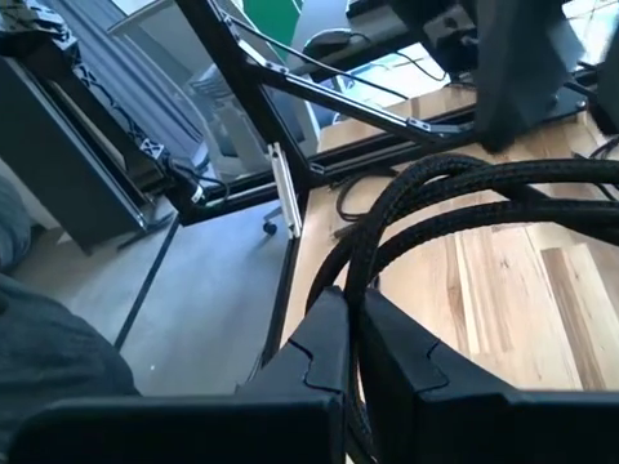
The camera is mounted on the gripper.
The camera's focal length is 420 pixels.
Which one is closer up, point x=397, y=364 or point x=200, y=97? Reply in plain English.
Answer:
Of point x=397, y=364 and point x=200, y=97, nearest the camera position is point x=397, y=364.
Taking 80 cm as the threshold, is point x=526, y=242 beyond it from the camera? (yes/no)
Answer:
No.
Report the depth value at point x=112, y=239. Reply in plain English.
Answer:
The photo places point x=112, y=239 at a depth of 299.6 cm.
Given point x=241, y=135 and point x=463, y=54, return the one closer to the camera. Reply in plain English.
Answer:
In this photo, of point x=241, y=135 and point x=463, y=54, the one closer to the camera is point x=463, y=54.
What's the depth to point x=236, y=92? Reply in plain English.
Answer:
Relative to the camera, point x=236, y=92 sits at a depth of 60.8 cm.
What's the length of the vector from point x=241, y=135 to point x=463, y=54? Reply in plain English.
Answer:
The straight-line distance between point x=241, y=135 and point x=463, y=54 is 138.5 cm.
If I drew a straight line from point x=526, y=242 to point x=397, y=364, how long would it be? Reply in plain English.
Answer:
distance from point x=526, y=242 to point x=397, y=364 is roughly 46.8 cm
